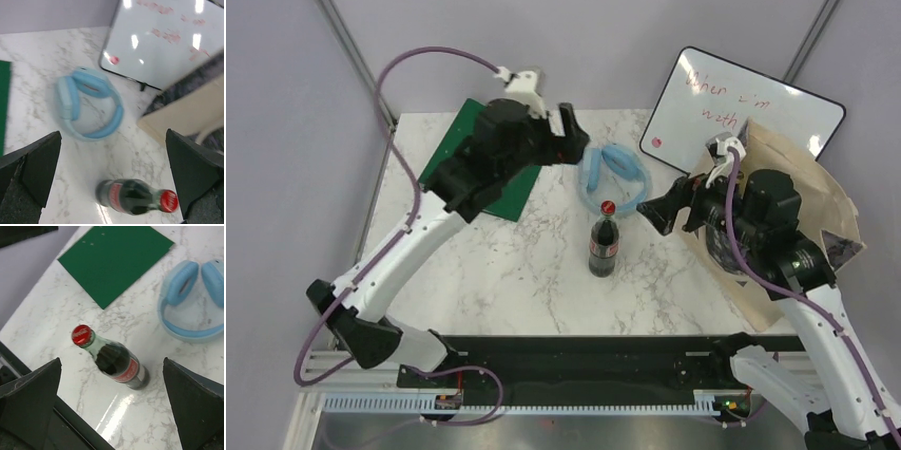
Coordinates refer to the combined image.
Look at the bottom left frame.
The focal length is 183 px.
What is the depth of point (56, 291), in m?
0.721
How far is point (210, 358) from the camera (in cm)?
42.1
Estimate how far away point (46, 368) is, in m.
0.121
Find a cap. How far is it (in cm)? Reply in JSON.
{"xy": [81, 334], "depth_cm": 22.5}
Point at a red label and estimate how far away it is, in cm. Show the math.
Position in the image: (126, 373)
Endpoints: (118, 381), (136, 362)
Size in pixels = √((136 - 118)² + (381 - 362)²) = 26 px
True size ≈ 4.8 cm
Depth = focal length · true size / size in pixels = 183 · 4.8 / 26 = 33.8 cm
